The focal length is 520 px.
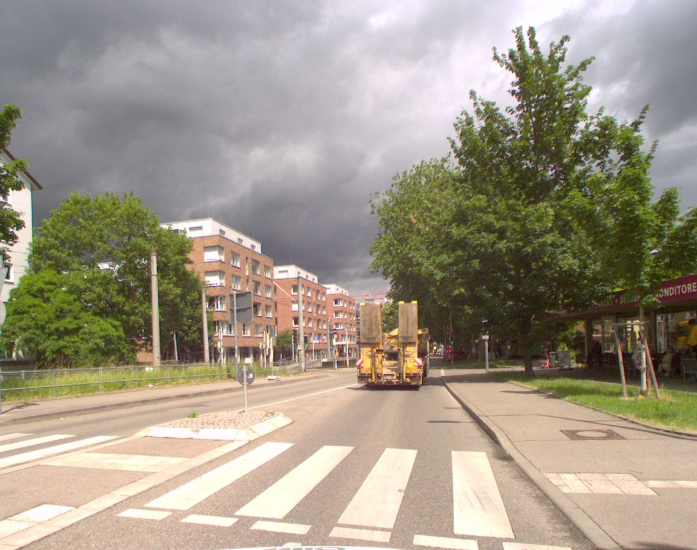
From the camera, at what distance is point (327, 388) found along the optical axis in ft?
72.5

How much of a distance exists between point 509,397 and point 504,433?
6445mm

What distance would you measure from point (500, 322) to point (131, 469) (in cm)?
1991

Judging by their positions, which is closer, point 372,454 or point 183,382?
point 372,454

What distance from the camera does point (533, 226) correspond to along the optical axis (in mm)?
20678

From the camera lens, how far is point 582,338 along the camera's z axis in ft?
120

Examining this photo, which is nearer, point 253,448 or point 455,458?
point 455,458

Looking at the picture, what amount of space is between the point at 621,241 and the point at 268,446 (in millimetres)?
9915

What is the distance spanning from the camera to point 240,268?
63361mm

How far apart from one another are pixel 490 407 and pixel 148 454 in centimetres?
833

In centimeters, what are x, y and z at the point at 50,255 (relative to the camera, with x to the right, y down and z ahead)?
(-2020, -131, 3385)

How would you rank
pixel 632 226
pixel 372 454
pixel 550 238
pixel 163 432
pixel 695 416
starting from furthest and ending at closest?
pixel 550 238 > pixel 632 226 > pixel 695 416 > pixel 163 432 > pixel 372 454

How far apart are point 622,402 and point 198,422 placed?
31.3ft

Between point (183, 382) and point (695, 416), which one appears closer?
point (695, 416)

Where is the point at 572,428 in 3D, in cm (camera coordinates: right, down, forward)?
(378, 263, 911)

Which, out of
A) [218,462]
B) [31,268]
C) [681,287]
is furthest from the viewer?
[31,268]

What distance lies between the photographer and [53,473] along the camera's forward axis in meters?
6.10

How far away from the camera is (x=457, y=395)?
16728mm

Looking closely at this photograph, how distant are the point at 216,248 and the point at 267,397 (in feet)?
141

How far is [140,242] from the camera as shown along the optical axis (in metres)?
35.0

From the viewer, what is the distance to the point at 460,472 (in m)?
6.54

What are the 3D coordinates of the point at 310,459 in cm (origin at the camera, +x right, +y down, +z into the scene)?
(-57, 266, 731)

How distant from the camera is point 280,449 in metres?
8.01
